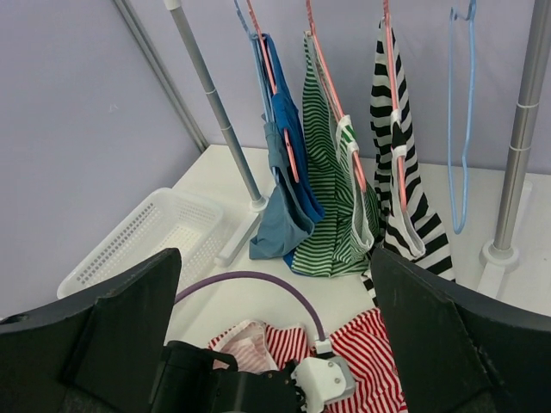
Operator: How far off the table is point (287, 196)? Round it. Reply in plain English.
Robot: Measured up from the table, point (287, 196) is at 0.22 m.
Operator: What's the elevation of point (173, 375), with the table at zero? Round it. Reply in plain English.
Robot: Measured up from the table, point (173, 375) is at 0.27 m.
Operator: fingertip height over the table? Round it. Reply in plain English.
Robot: The tool tip's height over the table is 0.46 m.
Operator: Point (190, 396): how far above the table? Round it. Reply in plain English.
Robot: Relative to the table, the height of point (190, 396) is 0.25 m.
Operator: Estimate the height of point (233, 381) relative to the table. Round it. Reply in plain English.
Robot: Relative to the table, the height of point (233, 381) is 0.26 m.
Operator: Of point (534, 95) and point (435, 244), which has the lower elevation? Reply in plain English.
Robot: Of point (534, 95) and point (435, 244), point (435, 244) is lower.
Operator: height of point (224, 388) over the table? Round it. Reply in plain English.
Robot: Measured up from the table, point (224, 388) is at 0.25 m.
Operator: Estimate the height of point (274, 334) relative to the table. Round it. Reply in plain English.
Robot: Relative to the table, the height of point (274, 334) is 0.02 m.
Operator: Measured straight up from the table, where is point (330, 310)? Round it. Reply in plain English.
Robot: Measured up from the table, point (330, 310) is at 0.00 m.
